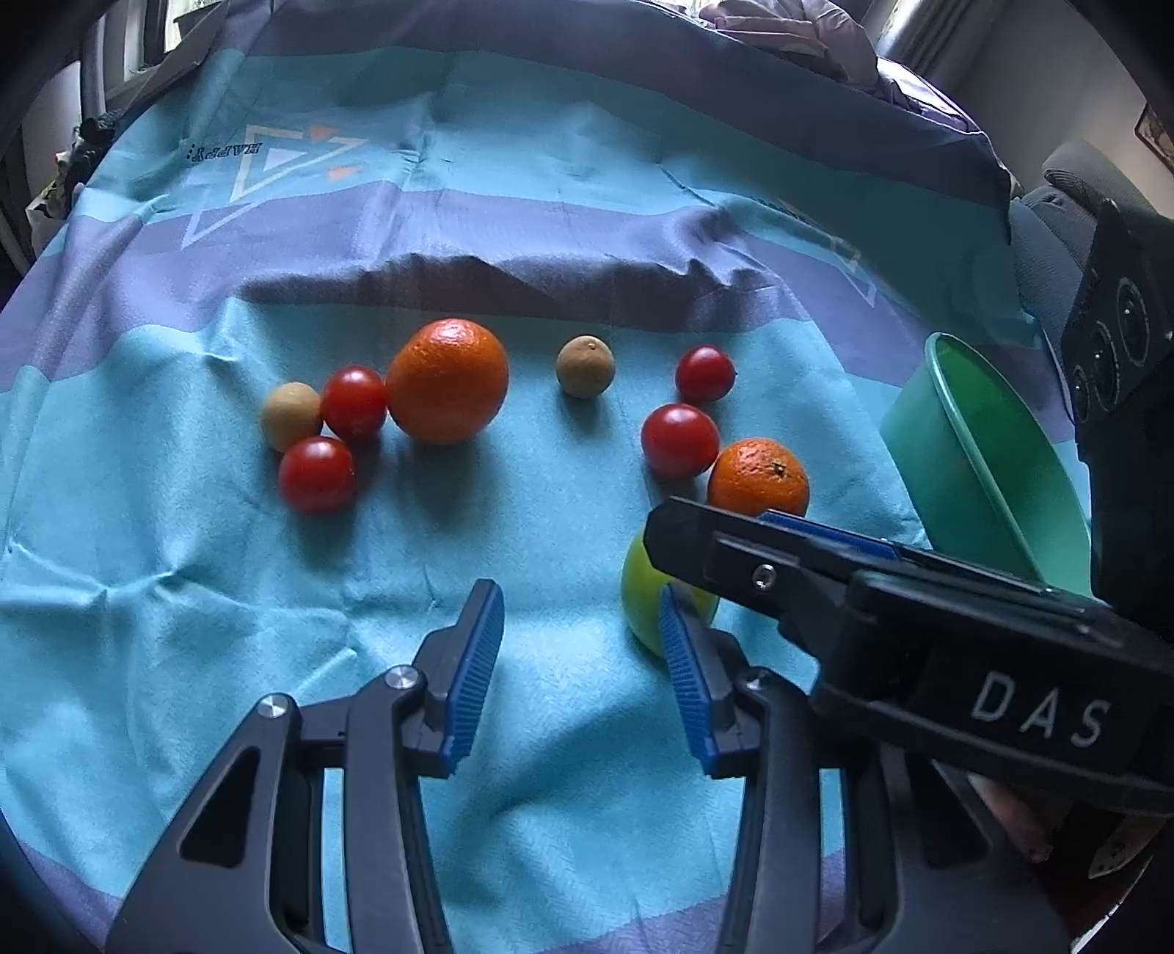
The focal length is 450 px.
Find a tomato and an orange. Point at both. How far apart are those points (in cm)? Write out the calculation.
Tomato: pixel (679, 439), depth ≈ 17.1 cm
Orange: pixel (446, 382), depth ≈ 13.9 cm
Offset in the image plane ≈ 8.2 cm
Depth offset = 17.1 − 13.9 = 3.2 cm
Total distance = √(offset in the image plane² + depth offset²) = √(8.2² + 3.2²) = 8.8 cm
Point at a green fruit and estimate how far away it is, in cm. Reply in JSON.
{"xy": [642, 581], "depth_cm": 13.5}
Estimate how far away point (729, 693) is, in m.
0.076
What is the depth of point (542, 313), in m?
0.198
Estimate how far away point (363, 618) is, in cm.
12.8
